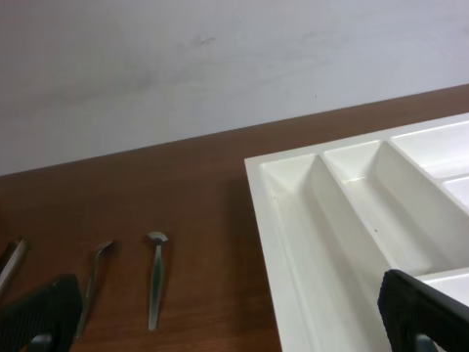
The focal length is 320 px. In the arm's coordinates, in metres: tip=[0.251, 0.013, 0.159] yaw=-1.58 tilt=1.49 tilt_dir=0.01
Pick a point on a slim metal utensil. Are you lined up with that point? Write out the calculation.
Slim metal utensil: pixel (156, 236)
Going straight down, the gripper lands: below the picture
Offset right in the picture ≈ -0.128 m
Offset up in the picture ≈ 0.233 m
Picture right, in the arm's axes = (cos(yaw), sin(yaw)) = (cos(-1.58), sin(-1.58)) = (-0.009, -1.000)
Picture up, in the arm's axes = (-sin(yaw), cos(yaw)) = (1.000, -0.009)
Move = offset right · picture right + offset up · picture up = -0.128 · (-0.009, -1.000) + 0.233 · (1.000, -0.009) = (0.234, 0.126) m
New position = tip + move = (0.251, 0.013) + (0.234, 0.126) = (0.485, 0.139) m
Length of the move = √(0.234² + 0.126²) = 0.266 m
Lined up (within 0.02 m)? 0.266 ≥ 0.02, so no
